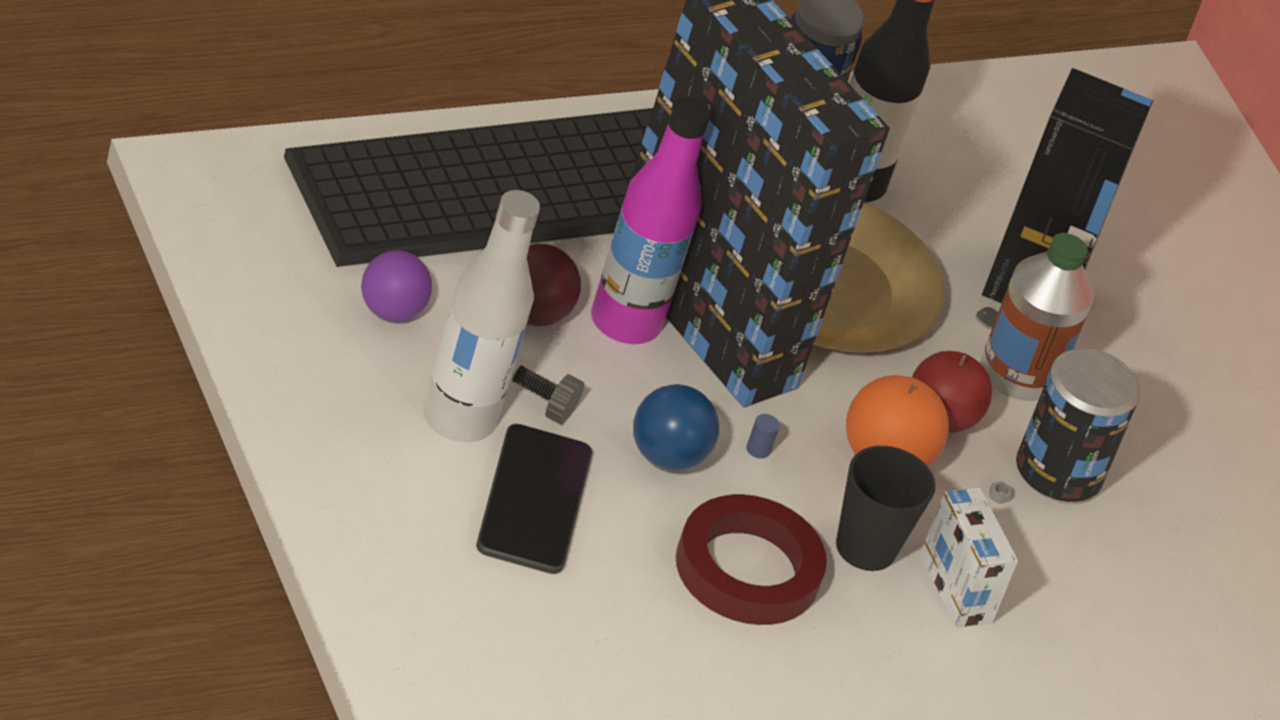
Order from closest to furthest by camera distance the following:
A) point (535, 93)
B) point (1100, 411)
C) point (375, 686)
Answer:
point (375, 686) < point (1100, 411) < point (535, 93)

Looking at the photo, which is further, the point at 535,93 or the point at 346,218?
the point at 535,93

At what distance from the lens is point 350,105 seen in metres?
5.313

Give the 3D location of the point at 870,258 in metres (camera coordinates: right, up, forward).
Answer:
(0.193, 0.085, 4.041)

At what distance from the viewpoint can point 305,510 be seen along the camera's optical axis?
145.55 inches

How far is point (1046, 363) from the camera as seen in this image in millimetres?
3938

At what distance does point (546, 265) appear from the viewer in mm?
3855

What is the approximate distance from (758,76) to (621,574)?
0.399 metres

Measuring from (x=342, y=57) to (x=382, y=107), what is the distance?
0.086 meters

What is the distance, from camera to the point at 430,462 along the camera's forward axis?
148.16 inches

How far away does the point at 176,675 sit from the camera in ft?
15.334

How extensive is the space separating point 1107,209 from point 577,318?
44.2 cm

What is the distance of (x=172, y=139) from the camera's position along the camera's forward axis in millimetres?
3957

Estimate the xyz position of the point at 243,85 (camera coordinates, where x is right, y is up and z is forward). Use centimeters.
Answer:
(-43.5, 30.1, 529.7)

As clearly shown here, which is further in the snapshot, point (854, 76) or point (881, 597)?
point (854, 76)

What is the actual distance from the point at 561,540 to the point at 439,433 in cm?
14.1

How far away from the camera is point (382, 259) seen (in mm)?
3837
